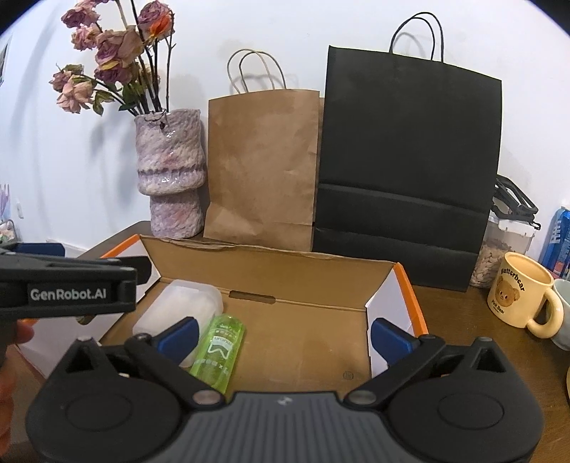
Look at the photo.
**Work out how far the point at (418, 376) is from the camera's viewpoint. I need it in centimetres.**
6.7

**Which object has the greater depth, the point at (326, 348) or the point at (337, 312)?**
point at (337, 312)

**Going by depth from the camera, is the point at (219, 326) the nearer one relative to the point at (364, 417)?**
No.

